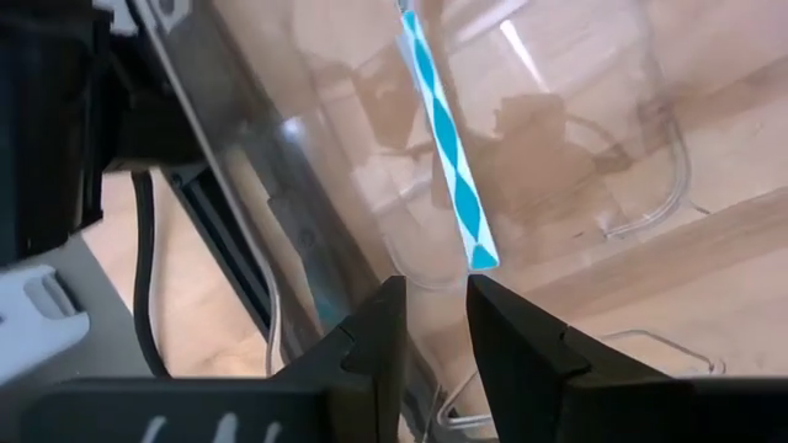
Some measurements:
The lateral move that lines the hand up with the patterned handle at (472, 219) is 2.6 cm to the right.
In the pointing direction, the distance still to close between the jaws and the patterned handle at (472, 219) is 8.9 cm.
